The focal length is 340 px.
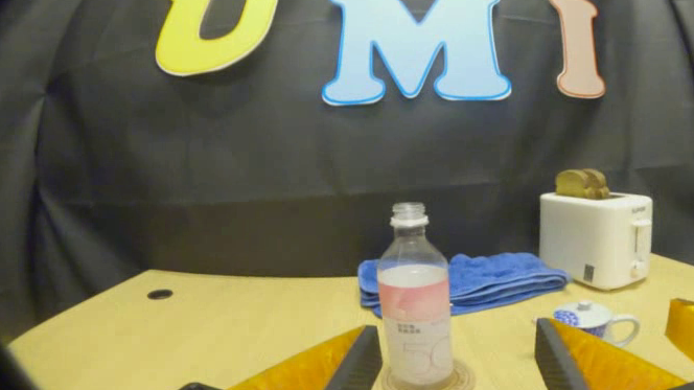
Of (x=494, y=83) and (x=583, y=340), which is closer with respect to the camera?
(x=583, y=340)

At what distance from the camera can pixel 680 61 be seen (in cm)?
47.2

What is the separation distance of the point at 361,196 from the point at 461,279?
0.255 m

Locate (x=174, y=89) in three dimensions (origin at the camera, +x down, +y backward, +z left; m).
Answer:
(-0.266, -0.687, 0.434)

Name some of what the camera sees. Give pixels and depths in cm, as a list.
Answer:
- coaster (428, 387): 26.1 cm
- bottle (417, 303): 24.6 cm

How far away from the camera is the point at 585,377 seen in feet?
0.237

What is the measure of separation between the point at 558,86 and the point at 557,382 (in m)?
0.698

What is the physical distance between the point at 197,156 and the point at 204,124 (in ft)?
0.250

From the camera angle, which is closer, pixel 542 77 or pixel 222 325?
pixel 222 325

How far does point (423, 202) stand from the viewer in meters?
0.622

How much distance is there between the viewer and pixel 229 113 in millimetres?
666

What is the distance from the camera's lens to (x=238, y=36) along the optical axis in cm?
65.6

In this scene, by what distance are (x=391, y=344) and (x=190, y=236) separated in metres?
0.590

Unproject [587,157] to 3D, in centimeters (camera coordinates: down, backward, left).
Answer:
(-9.1, -56.3, -49.9)

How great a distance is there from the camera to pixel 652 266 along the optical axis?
0.436m

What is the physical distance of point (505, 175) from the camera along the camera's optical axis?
23.42 inches

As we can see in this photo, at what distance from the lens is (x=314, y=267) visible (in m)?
0.666
